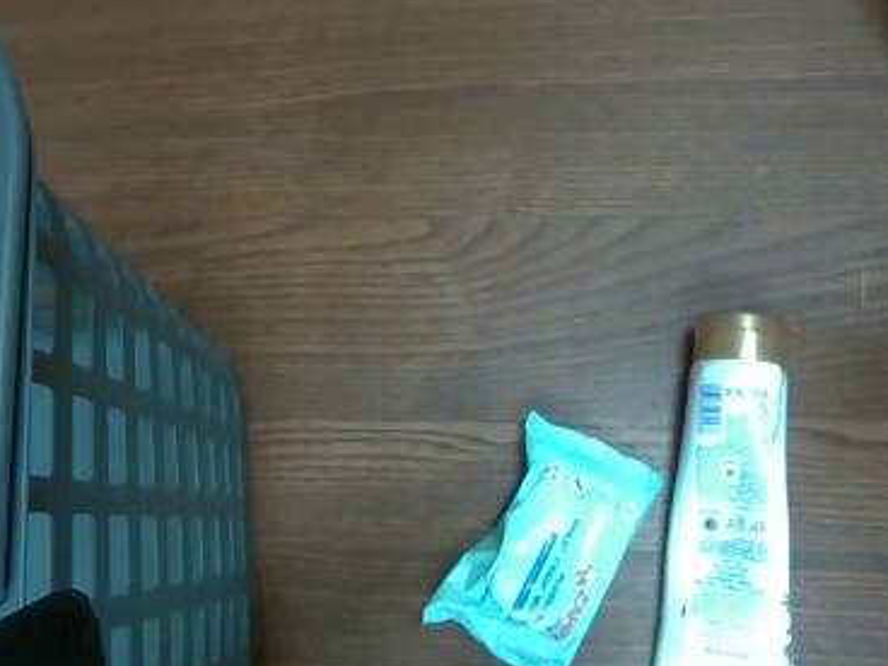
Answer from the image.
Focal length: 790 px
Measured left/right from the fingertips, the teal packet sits 11 millimeters to the right.
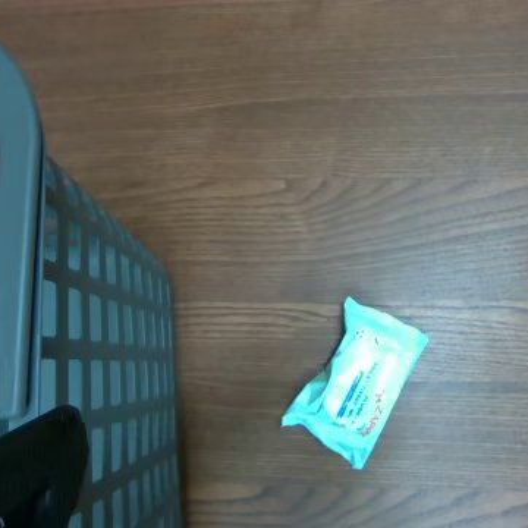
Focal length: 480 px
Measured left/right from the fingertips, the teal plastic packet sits 11 millimeters to the right.
